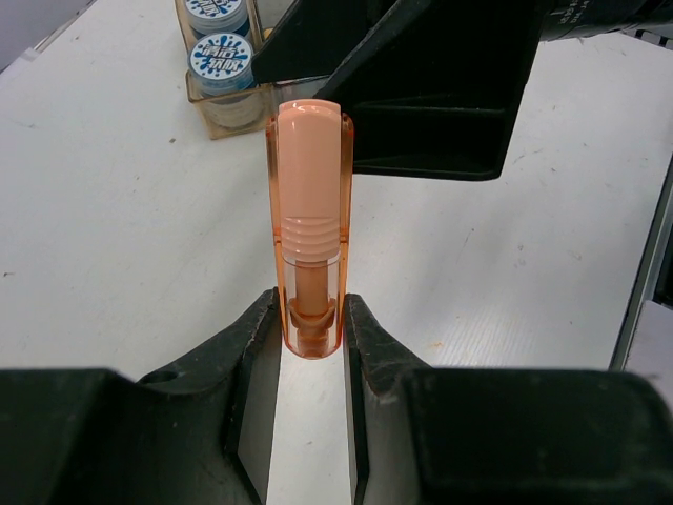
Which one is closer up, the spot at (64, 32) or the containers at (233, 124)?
The containers at (233, 124)
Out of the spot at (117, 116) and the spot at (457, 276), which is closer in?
The spot at (457, 276)
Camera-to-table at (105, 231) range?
About 0.407 metres
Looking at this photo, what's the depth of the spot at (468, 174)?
About 0.145 metres
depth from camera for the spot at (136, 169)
About 0.433 metres
